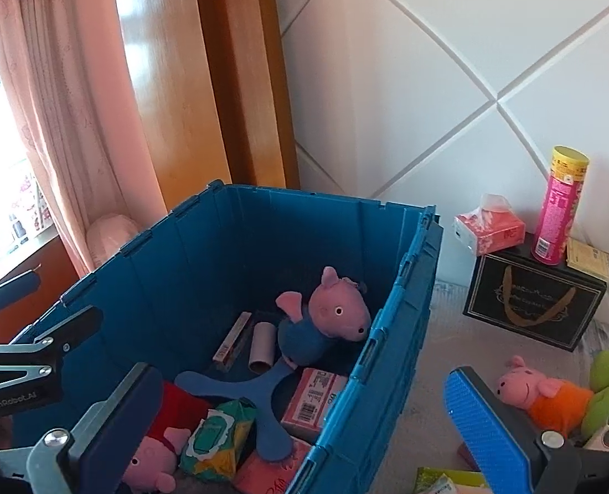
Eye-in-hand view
The pink tube at pixel (559, 204) appears at a camera distance of 17.7 inches.
The pink curtain at pixel (41, 116) appears at a camera distance of 34.3 inches.
The tissue pack at pixel (490, 232) appears at a camera distance of 21.1 inches.
The spot at (65, 164) appears at a camera distance of 42.2 inches.
The black box at pixel (534, 301) appears at a camera distance of 21.5 inches.
The spot at (423, 149) appears at a camera distance of 26.0 inches.
